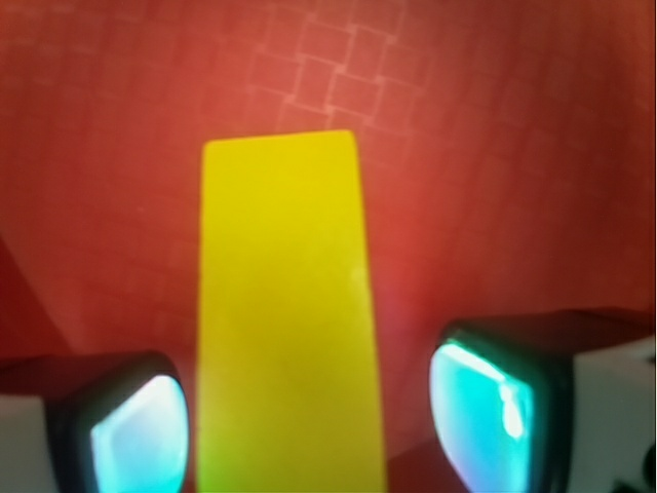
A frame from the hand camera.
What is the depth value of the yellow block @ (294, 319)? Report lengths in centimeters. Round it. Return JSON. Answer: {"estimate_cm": 7}
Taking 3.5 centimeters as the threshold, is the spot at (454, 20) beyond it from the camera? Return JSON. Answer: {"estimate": true}
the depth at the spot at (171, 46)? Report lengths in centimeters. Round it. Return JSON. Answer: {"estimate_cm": 7}
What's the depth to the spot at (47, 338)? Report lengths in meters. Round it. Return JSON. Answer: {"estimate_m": 0.08}
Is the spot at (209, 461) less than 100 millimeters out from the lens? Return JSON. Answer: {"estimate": true}
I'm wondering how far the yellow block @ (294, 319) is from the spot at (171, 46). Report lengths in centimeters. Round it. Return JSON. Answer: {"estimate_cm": 7}
